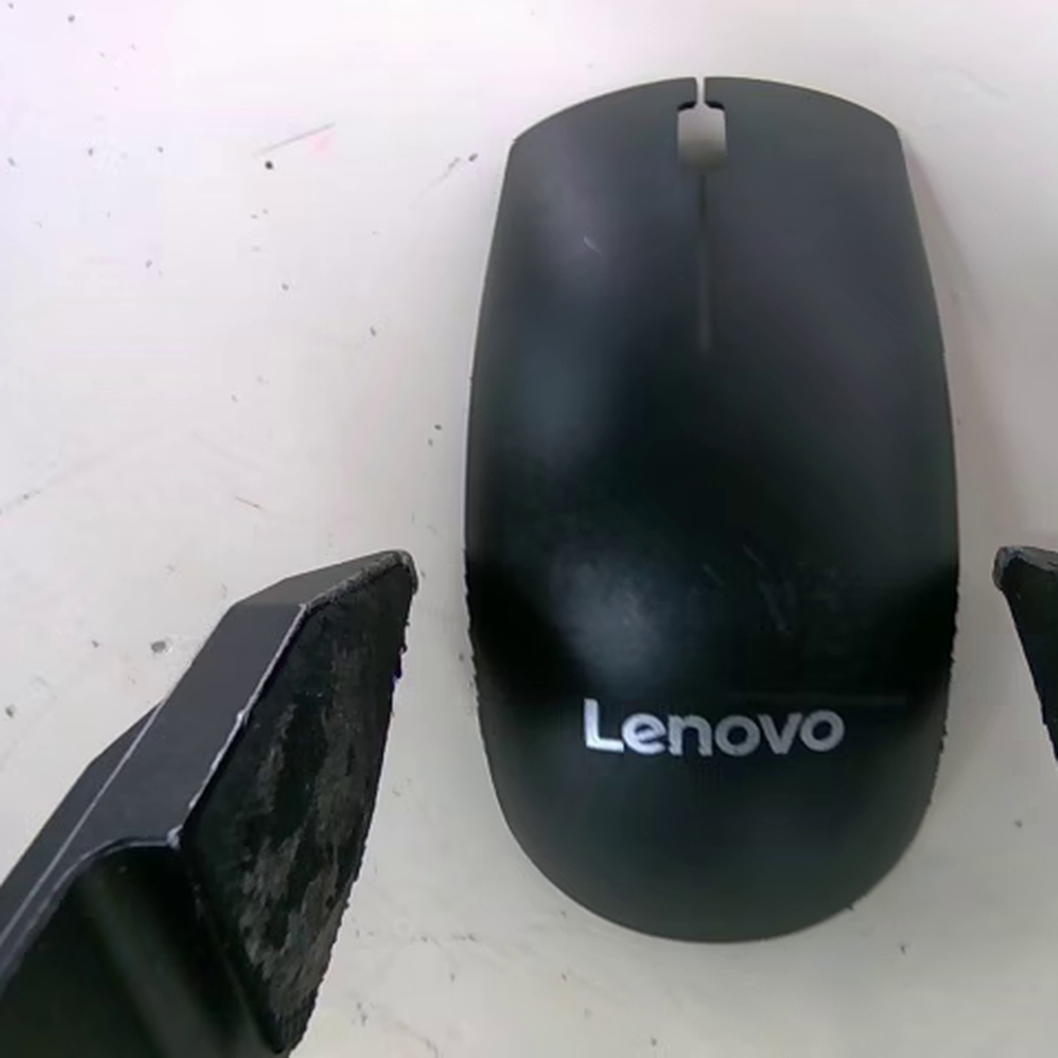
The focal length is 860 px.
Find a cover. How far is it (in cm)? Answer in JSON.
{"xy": [710, 486], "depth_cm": 9.4}
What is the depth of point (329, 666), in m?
0.076
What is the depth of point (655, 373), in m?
0.098
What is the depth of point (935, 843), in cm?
10.1
